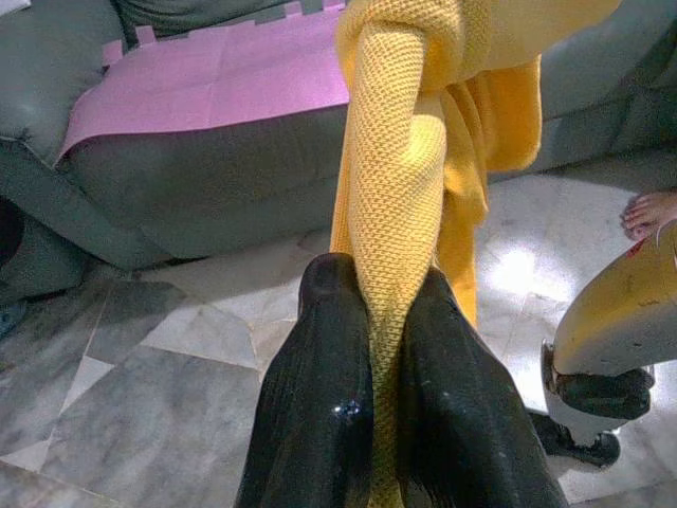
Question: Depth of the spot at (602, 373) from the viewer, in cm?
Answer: Approx. 40.7 cm

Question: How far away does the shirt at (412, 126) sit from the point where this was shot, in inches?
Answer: Approx. 3.2 in

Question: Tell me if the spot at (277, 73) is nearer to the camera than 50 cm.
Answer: No

